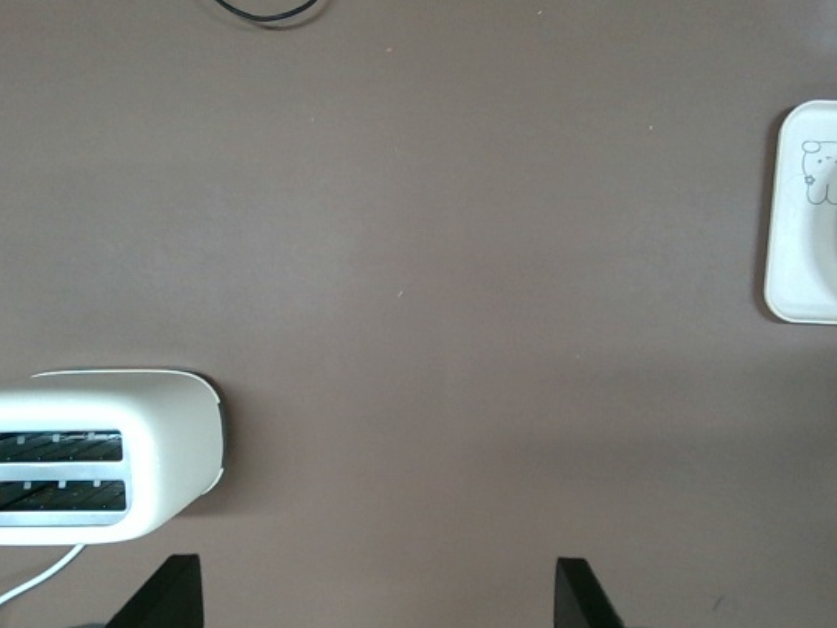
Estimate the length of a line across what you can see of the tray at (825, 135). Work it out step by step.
True size ≈ 22.5 cm
Edges: (835, 101), (835, 323)
Size in pixels = 323 - 101 = 222 px
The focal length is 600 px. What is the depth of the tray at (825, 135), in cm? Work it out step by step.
Distance from the camera = focal length * true size / size in pixels = 600 * 22.5 / 222 = 60.8 cm
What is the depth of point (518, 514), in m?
0.64
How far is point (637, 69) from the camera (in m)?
0.60
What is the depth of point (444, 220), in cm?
62.0
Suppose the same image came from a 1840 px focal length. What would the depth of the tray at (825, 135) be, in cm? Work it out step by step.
Distance from the camera = focal length * true size / size in pixels = 1840 * 22.5 / 222 = 186.5 cm
